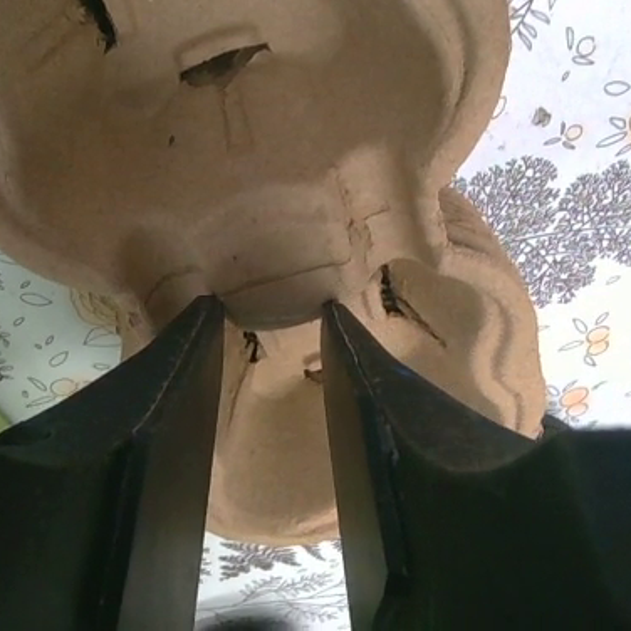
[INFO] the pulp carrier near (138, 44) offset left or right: 3.0 cm to the left
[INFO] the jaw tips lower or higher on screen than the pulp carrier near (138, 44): lower
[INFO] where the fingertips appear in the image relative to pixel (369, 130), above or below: below
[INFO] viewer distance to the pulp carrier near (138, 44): 14.7 cm
